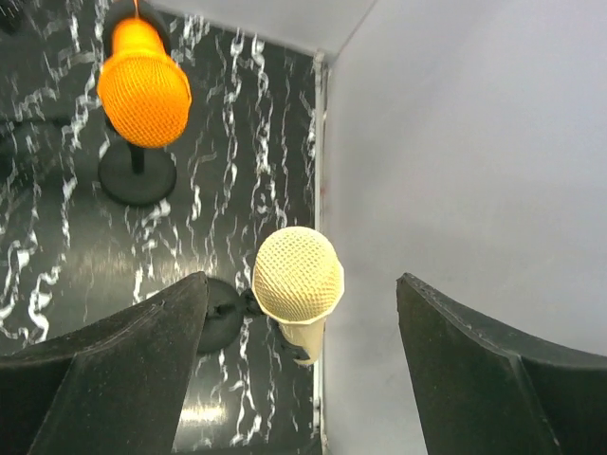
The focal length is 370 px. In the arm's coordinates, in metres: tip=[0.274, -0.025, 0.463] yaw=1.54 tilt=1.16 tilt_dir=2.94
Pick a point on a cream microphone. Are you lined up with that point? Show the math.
Cream microphone: at (298, 272)
Going straight down, the gripper lands at: (274, 289)
Error right in the image: about 0.009 m
Error up in the image: about 0.008 m
Image right, in the arm's axes = (cos(yaw), sin(yaw)) = (cos(1.54), sin(1.54)) = (0.031, 1.000)
Image up, in the arm's axes = (-sin(yaw), cos(yaw)) = (-1.000, 0.031)
Move = error right * image right + error up * image up = 0.009 * (0.031, 1.000) + 0.008 * (-1.000, 0.031) = (-0.008, 0.009) m
Target = tip + move = (0.274, -0.025) + (-0.008, 0.009) = (0.266, -0.016) m
Length of the move = sqrt((-0.008)^2 + 0.009^2) = 0.012 m
Lined up (within 0.02 m)? 0.012 < 0.02, so yes
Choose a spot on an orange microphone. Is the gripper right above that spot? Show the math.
Orange microphone: at (144, 94)
Going straight down, the gripper lands at: (274, 289)
Error right in the image: about -0.070 m
Error up in the image: about 0.098 m
Image right, in the arm's axes = (cos(yaw), sin(yaw)) = (cos(1.54), sin(1.54)) = (0.031, 1.000)
Image up, in the arm's axes = (-sin(yaw), cos(yaw)) = (-1.000, 0.031)
Move = error right * image right + error up * image up = -0.070 * (0.031, 1.000) + 0.098 * (-1.000, 0.031) = (-0.100, -0.067) m
Target = tip + move = (0.274, -0.025) + (-0.100, -0.067) = (0.174, -0.092) m
Length of the move = sqrt((-0.100)^2 + (-0.067)^2) = 0.120 m
Lined up (within 0.02 m)? 0.120 >= 0.02, so no
